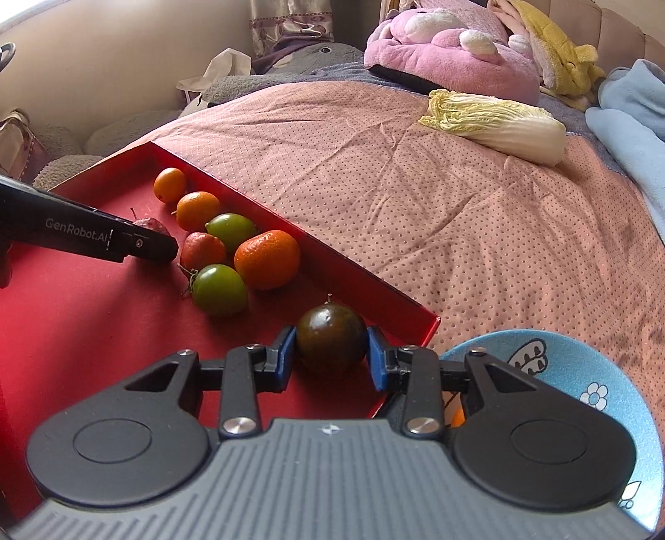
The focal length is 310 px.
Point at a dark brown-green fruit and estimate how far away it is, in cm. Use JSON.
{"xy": [331, 339], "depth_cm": 12.4}
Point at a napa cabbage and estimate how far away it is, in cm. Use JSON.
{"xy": [498, 121], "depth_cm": 33.0}
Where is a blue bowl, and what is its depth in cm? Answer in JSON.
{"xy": [582, 374], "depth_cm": 14.1}
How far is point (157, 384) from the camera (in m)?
0.07
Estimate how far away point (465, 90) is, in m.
0.42
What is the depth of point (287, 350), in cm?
11.2
